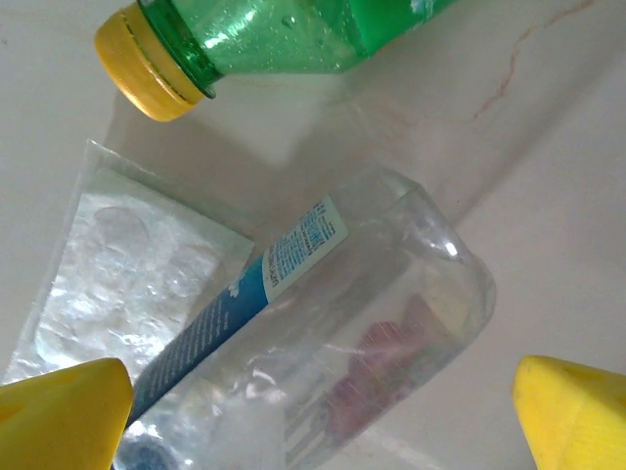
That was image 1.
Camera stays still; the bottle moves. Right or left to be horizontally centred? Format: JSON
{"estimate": "right"}

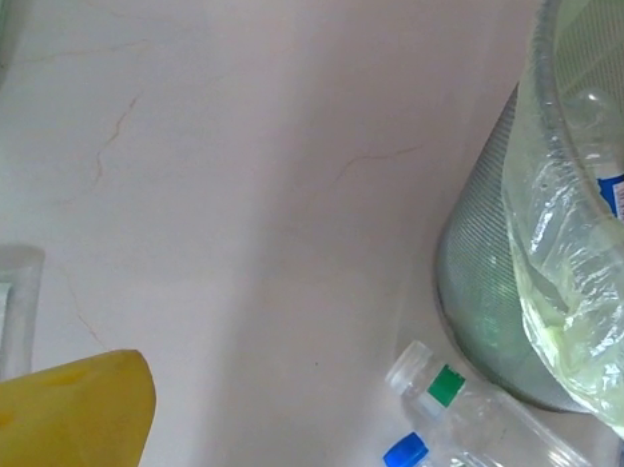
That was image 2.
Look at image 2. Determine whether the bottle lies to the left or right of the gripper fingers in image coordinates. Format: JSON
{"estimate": "right"}

